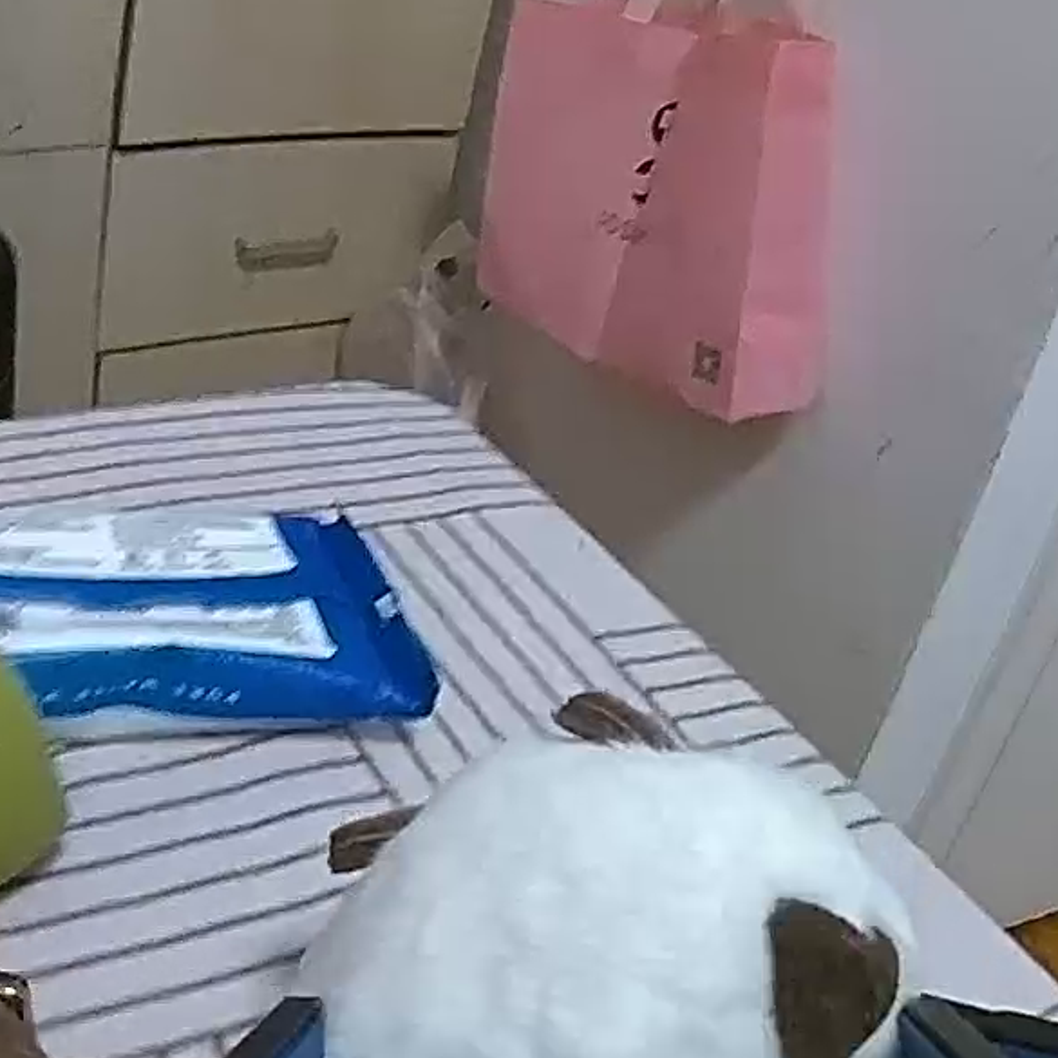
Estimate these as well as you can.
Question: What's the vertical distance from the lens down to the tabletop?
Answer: 17.9 cm

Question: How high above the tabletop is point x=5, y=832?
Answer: 1.8 cm

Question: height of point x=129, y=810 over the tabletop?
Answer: 0.0 cm

